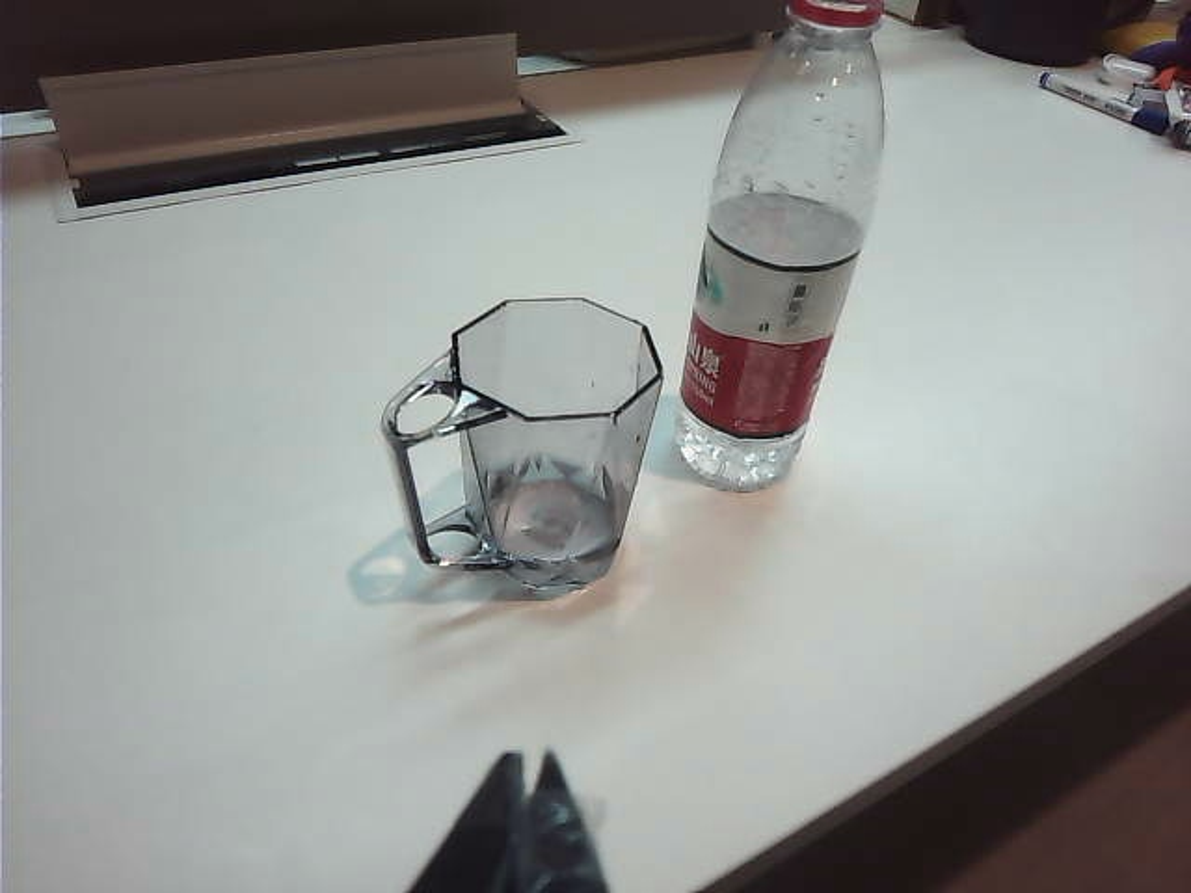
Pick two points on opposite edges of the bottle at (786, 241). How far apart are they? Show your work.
Actual size ≈ 6.0 cm
Edge pixels: (709, 222), (855, 258)
Size in the image = √((855 − 709)² + (258 − 222)²) = 150 px
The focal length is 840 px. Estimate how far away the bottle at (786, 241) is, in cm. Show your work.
Distance = focal length × actual size ÷ size in the image = 840 × 6.0 ÷ 150 = 33.6 cm
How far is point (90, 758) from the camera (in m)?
0.293
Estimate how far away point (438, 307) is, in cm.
51.5
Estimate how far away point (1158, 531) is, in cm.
41.5
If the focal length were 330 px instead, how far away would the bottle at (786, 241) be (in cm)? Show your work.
Distance = focal length × actual size ÷ size in the image = 330 × 6.0 ÷ 150 = 13.2 cm
